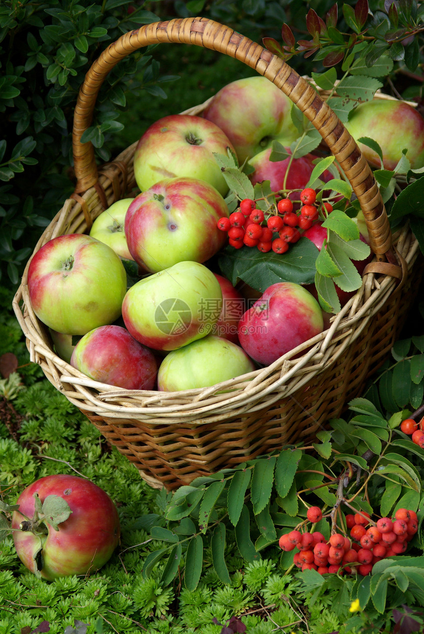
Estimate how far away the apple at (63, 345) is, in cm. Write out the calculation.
Edge pixels: (49, 328), (69, 363)
Real size: about 2.9 cm
Size in the image = sqrt((69 - 49)^2 + (363 - 328)^2) = 40 px
Focal length: about 1280 px
Depth = focal length * real size / size in the image = 1280 * 2.9 / 40 = 92.8 cm
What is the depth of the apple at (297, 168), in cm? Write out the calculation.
Edge pixels: (250, 178), (331, 173)
Real size: about 6.1 cm
Size in the image = sqrt((331 - 250)^2 + (178 - 173)^2) = 81 px
Depth = focal length * real size / size in the image = 1280 * 6.1 / 81 = 96.4 cm
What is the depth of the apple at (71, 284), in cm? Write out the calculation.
Edge pixels: (76, 233), (76, 335)
Real size: about 7.3 cm
Size in the image = 335 - 233 = 102 px
Depth = focal length * real size / size in the image = 1280 * 7.3 / 102 = 91.6 cm
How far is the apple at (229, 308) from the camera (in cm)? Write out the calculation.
Edge pixels: (214, 273), (238, 343)
Real size: about 5.4 cm
Size in the image = sqrt((238 - 214)^2 + (343 - 273)^2) = 74 px
Depth = focal length * real size / size in the image = 1280 * 5.4 / 74 = 93.4 cm
